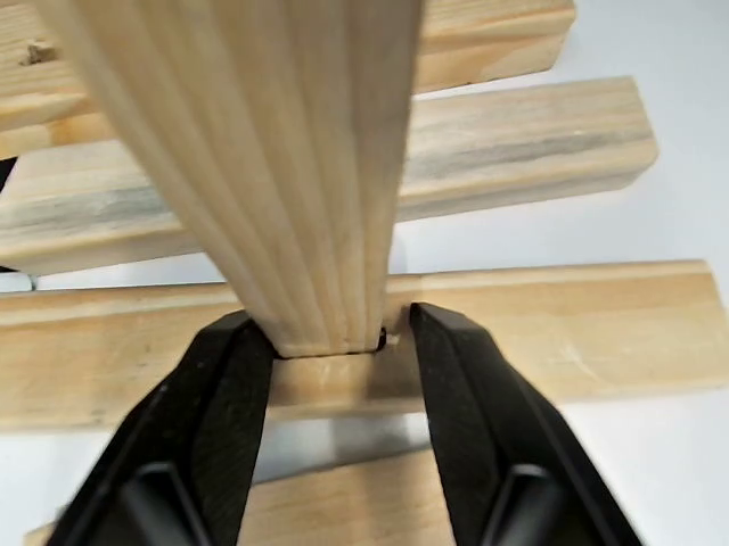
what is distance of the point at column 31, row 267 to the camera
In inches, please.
4.7 inches
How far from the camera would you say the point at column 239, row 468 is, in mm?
69 millimetres
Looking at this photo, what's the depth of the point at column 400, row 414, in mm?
102 millimetres
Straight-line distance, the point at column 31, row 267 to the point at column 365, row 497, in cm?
13.5 centimetres
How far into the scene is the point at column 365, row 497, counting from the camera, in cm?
9.3 centimetres
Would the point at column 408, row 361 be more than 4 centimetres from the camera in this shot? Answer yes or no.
yes
